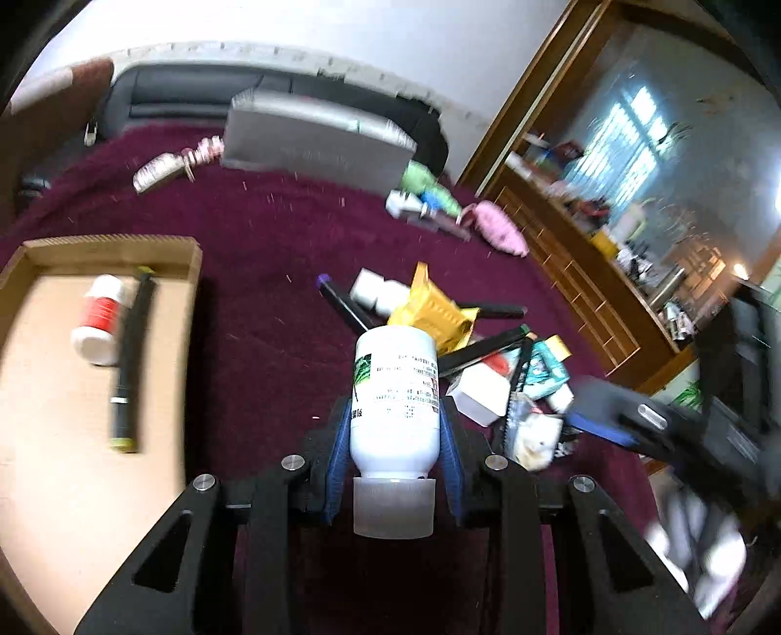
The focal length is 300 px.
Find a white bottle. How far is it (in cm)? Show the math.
Pixel: (394, 422)
Opposite edges: (350, 432), (439, 432)
Size in pixels = 439 - 350 = 89 px
Real size: about 3.1 cm
Depth = focal length * real size / size in pixels = 300 * 3.1 / 89 = 10.4 cm
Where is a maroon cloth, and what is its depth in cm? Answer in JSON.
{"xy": [269, 367], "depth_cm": 19.7}
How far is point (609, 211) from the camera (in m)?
0.907
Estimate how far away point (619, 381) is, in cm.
77.6
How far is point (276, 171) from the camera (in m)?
0.370
